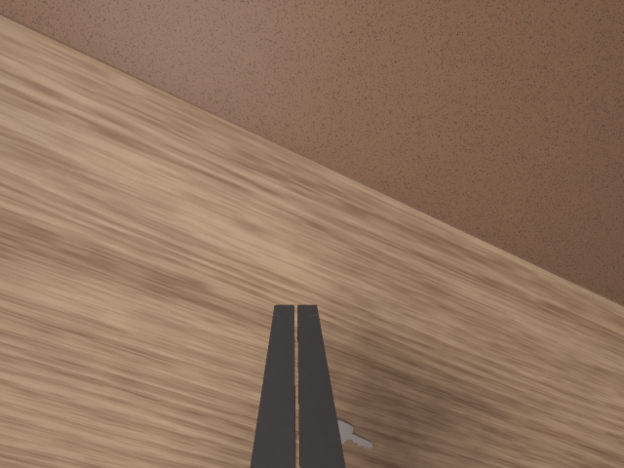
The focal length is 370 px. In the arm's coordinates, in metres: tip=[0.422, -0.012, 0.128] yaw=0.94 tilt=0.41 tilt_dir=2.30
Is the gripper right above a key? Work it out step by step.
Key: at (350, 435)
Spot straight below the gripper: (281, 237)
Error right in the image: about 0.045 m
Error up in the image: about -0.150 m
Image right, in the arm's axes = (cos(yaw), sin(yaw)) = (cos(0.94), sin(0.94)) = (0.590, 0.808)
Image up, in the arm's axes = (-sin(yaw), cos(yaw)) = (-0.808, 0.590)
Move = error right * image right + error up * image up = 0.045 * (0.590, 0.808) + (-0.150) * (-0.808, 0.590) = (0.148, -0.052) m
Target = tip + move = (0.422, -0.012) + (0.148, -0.052) = (0.570, -0.064) m
Distance to move = sqrt(0.148^2 + (-0.052)^2) = 0.157 m
Lined up (within 0.02 m)? 0.157 >= 0.02, so no
